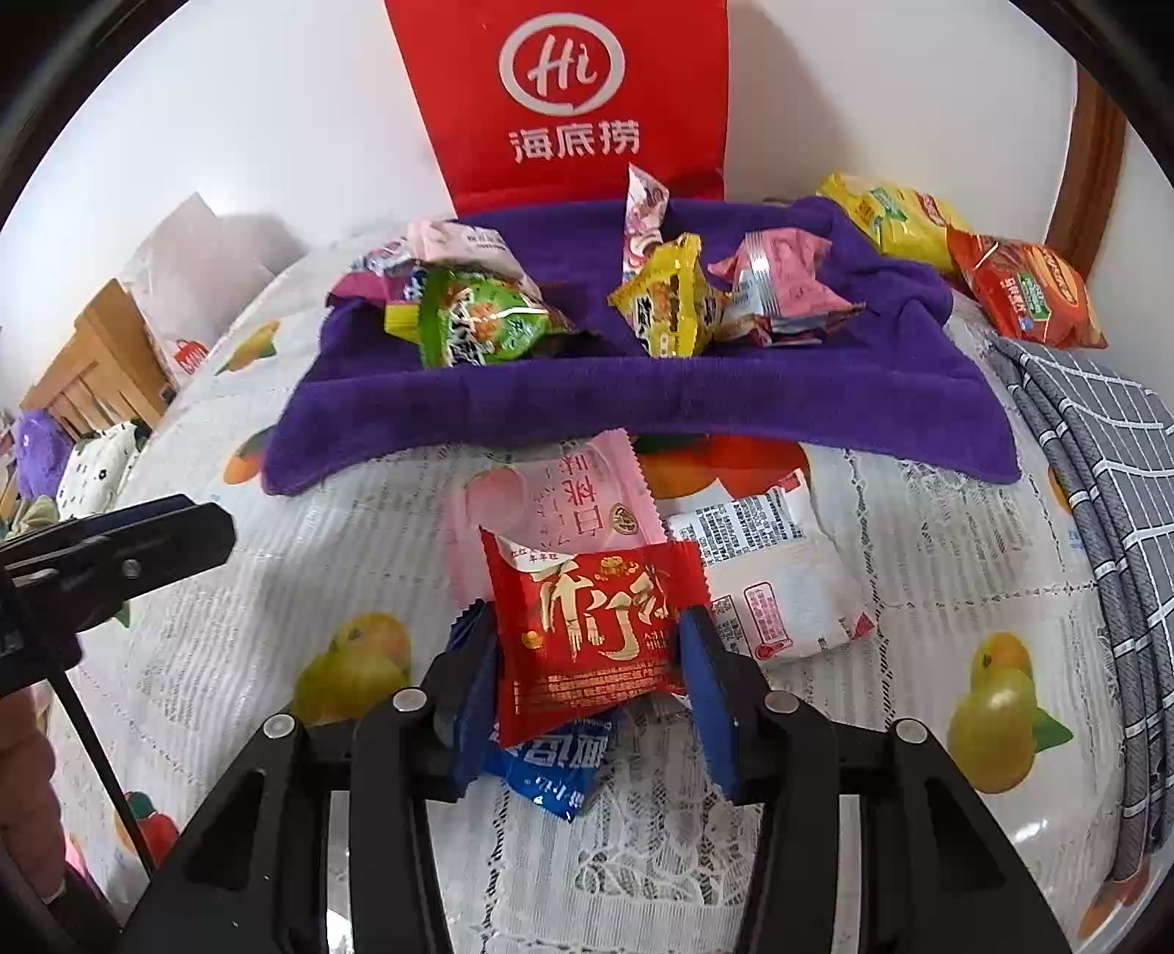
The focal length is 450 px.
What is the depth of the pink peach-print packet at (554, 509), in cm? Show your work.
True span ≈ 7.5 cm
Endpoints: (446, 545), (644, 481)
Span in the image = sqrt((644 - 446)^2 + (545 - 481)^2) = 208 px
Depth = focal length * true span / span in the image = 450 * 7.5 / 208 = 16.2 cm
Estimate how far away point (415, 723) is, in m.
0.070
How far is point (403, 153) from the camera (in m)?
0.342
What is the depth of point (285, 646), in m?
0.148
